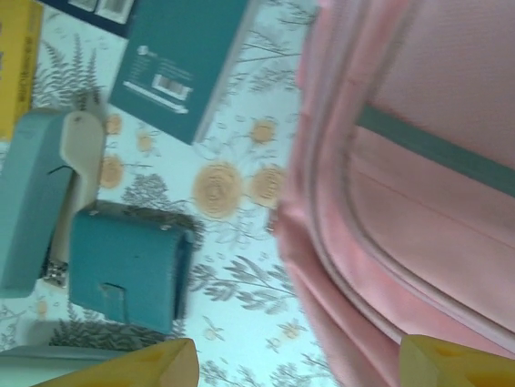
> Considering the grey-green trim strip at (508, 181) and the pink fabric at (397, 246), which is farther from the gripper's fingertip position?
The grey-green trim strip
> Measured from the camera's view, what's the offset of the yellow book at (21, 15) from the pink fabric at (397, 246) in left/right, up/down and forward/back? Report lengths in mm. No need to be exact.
Left by 290 millimeters; up by 194 millimeters; forward by 163 millimeters
